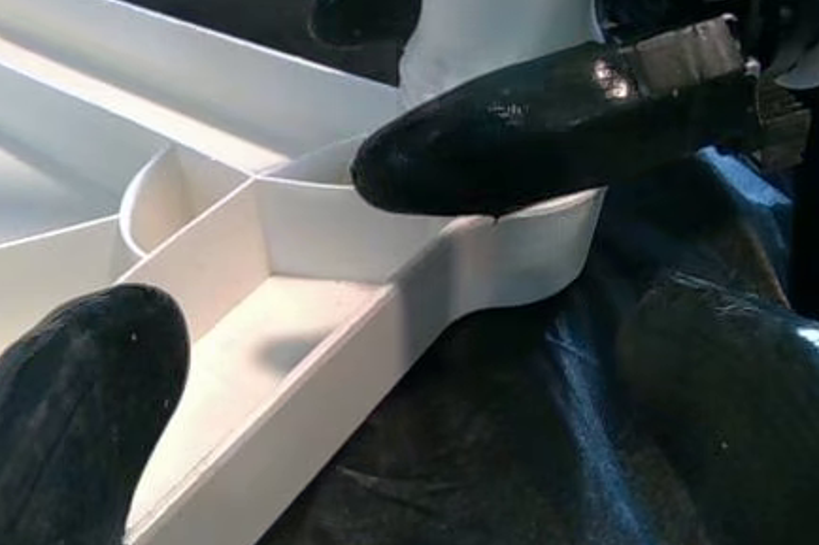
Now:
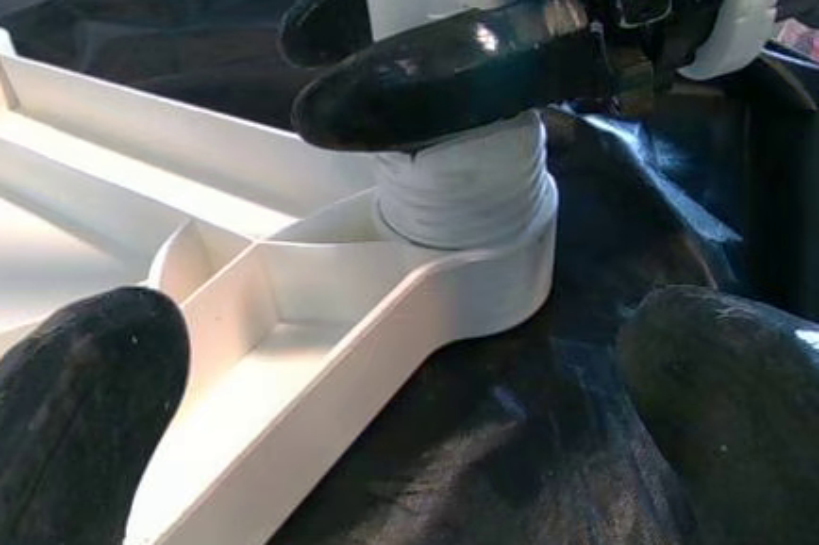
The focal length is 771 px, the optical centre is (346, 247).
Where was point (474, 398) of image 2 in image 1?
[501, 380]
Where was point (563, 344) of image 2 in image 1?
[602, 321]
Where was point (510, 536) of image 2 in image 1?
[552, 544]
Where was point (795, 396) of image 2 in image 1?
on the gripper
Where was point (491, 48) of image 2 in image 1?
moved
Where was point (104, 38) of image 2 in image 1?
out of view
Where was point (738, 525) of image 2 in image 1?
on the gripper
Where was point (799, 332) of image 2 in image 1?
on the gripper
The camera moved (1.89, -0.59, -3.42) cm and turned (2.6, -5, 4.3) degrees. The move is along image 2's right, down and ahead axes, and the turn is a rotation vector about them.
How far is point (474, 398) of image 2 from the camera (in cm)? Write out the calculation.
In image 1: (501, 380)
Lens distortion: small
Corrected for the turn = (501, 380) rotated by (-2.6, 5, -4.3) degrees = (585, 405)
Disparity in x = 585 − 474 = 111 px
Pixels from centre = 585 − 346 = 239 px
Depth = (focal length × move right − pixels from centre × move ahead) ÷ disparity = (771 × 1.89 − 239 × (-3.42)) ÷ 111 = (1457.19 − (-817.38)) ÷ 111 = 2274.57 ÷ 111 = 20.5 cm
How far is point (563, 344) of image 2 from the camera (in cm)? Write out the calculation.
In image 1: (602, 321)
Lens distortion: small
Corrected for the turn = (602, 321) rotated by (-2.6, 5, -4.3) degrees = (687, 337)
Disparity in x = 687 − 563 = 124 px
Pixels from centre = 687 − 346 = 341 px
Depth = (focal length × move right − pixels from centre × move ahead) ÷ disparity = (771 × 1.89 − 341 × (-3.42)) ÷ 124 = (1457.19 − (-1166.22)) ÷ 124 = 2623.41 ÷ 124 = 21.2 cm
